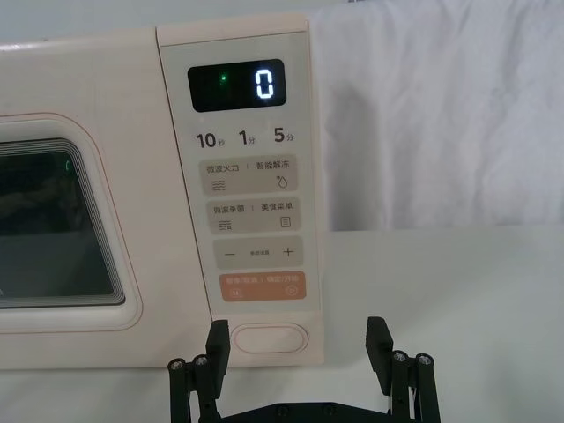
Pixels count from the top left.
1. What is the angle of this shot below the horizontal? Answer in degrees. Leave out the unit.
23
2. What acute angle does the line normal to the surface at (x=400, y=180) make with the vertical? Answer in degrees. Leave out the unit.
88
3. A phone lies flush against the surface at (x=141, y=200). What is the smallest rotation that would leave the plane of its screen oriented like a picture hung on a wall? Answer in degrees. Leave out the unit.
1
